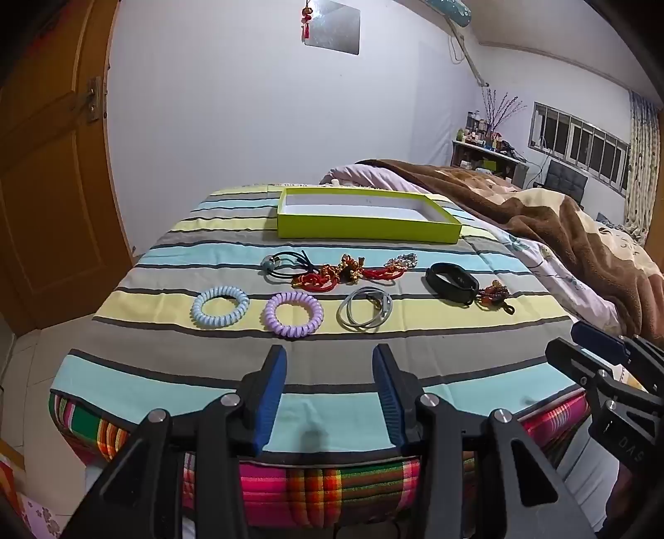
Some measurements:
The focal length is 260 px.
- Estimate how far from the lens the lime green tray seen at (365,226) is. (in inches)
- About 13.2 inches.
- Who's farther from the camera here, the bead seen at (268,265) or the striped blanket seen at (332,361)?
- The farther one is the bead.
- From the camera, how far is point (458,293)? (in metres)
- That's 0.243 metres.
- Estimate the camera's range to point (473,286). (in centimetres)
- It's about 25.4 centimetres away.
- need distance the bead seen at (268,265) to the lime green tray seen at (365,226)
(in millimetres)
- ~143 millimetres
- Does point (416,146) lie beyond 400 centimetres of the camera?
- nope
